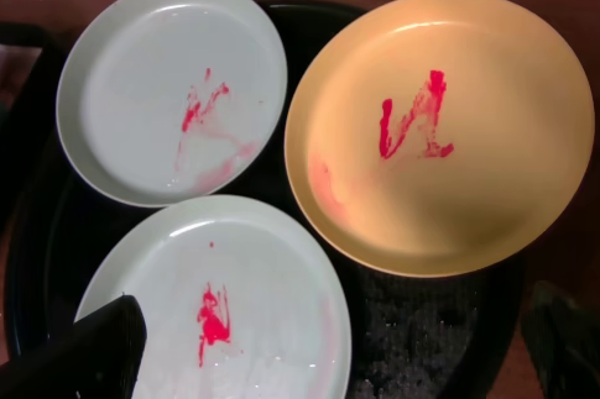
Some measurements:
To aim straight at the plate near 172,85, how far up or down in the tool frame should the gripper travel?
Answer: up: 3mm
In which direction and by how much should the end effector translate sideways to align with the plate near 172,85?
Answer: left: 123mm
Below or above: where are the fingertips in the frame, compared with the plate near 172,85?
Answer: below
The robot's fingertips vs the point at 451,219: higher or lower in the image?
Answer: lower
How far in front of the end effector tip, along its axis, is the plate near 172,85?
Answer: 249mm
